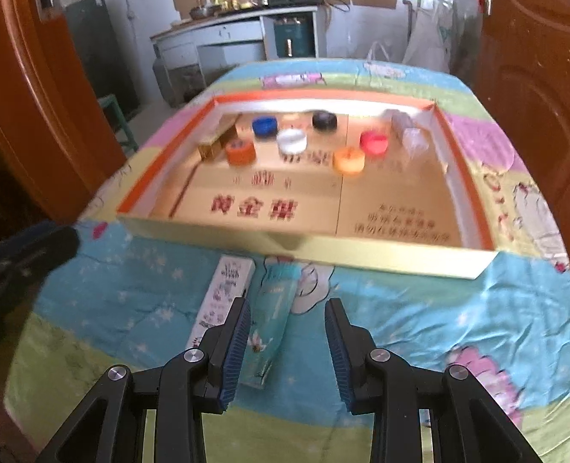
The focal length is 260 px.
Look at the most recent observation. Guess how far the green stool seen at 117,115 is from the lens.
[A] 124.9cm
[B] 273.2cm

A

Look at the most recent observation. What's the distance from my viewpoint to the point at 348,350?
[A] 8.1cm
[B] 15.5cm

A

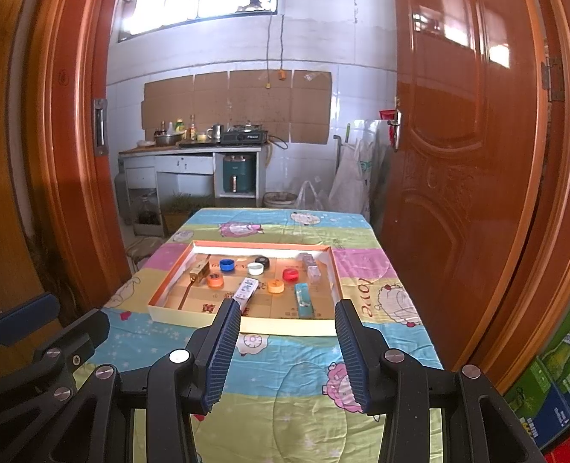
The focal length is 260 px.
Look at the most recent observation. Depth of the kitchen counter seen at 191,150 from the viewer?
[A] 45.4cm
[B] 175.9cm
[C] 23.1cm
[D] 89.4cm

B

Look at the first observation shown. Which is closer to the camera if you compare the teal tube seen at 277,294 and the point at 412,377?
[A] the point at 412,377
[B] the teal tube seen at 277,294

A

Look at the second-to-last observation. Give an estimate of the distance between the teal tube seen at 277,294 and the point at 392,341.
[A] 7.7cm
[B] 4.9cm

A

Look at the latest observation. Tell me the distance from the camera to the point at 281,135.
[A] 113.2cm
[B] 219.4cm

B

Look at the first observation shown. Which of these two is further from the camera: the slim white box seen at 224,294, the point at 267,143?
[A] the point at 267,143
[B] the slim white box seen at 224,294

A

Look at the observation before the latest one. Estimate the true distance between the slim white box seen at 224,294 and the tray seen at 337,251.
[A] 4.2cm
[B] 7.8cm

B

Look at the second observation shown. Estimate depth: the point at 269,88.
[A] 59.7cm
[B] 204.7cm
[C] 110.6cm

B

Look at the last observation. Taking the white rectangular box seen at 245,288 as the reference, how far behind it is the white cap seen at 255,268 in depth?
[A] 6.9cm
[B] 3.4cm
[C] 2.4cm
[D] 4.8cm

A

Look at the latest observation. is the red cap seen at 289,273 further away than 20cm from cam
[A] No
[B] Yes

B

